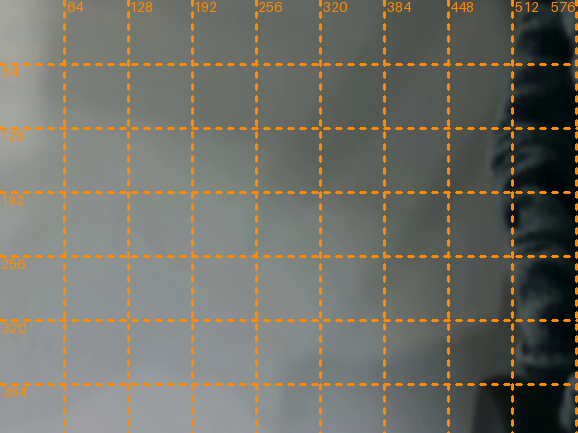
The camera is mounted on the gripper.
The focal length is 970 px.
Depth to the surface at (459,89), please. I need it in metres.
Roughly 0.155 m.
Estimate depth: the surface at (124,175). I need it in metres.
The surface at (124,175) sits about 0.146 m away.
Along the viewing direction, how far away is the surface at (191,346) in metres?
Roughly 0.157 m.
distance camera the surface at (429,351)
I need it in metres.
The camera is 0.167 m from the surface at (429,351).
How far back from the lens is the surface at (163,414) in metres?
0.159 m from the camera.
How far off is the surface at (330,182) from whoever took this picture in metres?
0.154 m or so.
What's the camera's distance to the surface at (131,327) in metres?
Close to 0.153 m.
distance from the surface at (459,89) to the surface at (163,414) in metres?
Close to 0.071 m.
